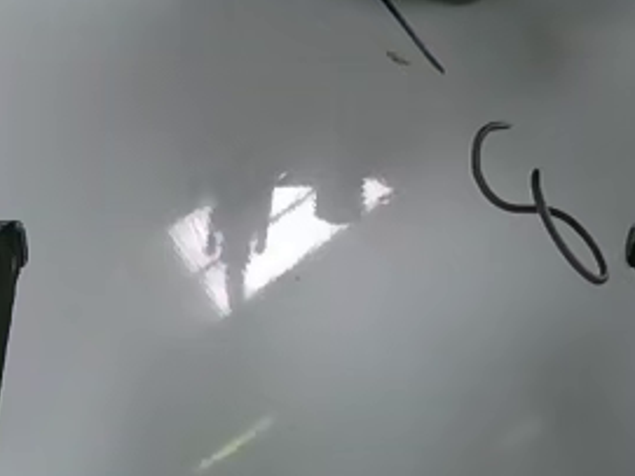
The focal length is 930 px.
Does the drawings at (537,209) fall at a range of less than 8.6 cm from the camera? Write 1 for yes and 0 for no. 0
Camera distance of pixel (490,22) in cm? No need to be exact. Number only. 21
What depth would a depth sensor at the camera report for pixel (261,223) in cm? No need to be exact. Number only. 19
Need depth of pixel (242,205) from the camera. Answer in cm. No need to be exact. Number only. 19
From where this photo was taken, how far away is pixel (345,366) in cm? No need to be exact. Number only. 18
